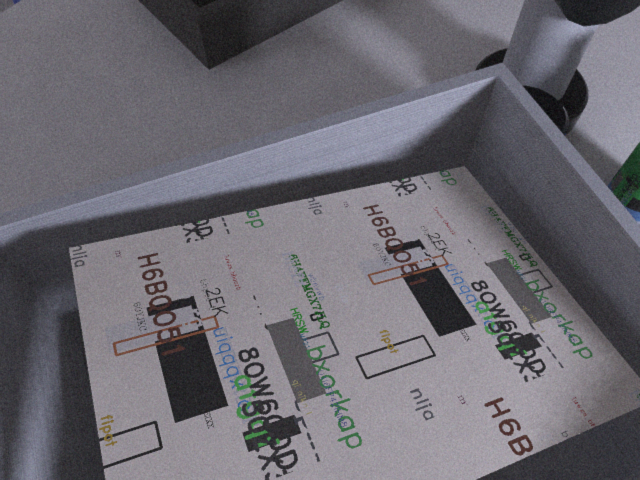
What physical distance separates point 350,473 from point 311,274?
0.406 ft

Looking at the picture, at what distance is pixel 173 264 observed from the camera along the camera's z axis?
1.115 feet

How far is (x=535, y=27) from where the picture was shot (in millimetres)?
515

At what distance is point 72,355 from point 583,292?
1.325 ft

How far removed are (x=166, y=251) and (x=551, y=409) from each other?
0.247m

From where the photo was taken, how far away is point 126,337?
303 millimetres

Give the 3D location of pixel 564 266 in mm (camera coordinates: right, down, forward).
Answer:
(186, 20, 414)

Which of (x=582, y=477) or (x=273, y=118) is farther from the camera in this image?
(x=273, y=118)

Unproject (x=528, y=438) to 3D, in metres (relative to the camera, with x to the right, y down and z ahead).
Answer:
(0.112, 0.106, 0.292)

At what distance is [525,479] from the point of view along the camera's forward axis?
1.381ft

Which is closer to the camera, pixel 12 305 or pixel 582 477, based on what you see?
pixel 12 305

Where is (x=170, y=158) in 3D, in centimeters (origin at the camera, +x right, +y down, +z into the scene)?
(-16.3, -8.9, 59.3)

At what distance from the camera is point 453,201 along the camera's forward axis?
40.9 centimetres

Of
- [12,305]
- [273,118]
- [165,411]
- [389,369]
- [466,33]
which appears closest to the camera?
[165,411]

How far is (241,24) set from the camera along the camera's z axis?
65.0 cm

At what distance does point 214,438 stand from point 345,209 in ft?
0.600

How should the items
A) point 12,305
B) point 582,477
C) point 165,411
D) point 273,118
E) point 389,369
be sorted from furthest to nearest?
point 273,118, point 582,477, point 12,305, point 389,369, point 165,411

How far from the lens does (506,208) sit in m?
0.465

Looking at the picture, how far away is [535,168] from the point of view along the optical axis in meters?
0.408

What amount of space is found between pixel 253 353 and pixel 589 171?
251 millimetres

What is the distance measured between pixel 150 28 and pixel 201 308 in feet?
1.704

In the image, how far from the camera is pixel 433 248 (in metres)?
0.375

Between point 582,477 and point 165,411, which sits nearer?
point 165,411
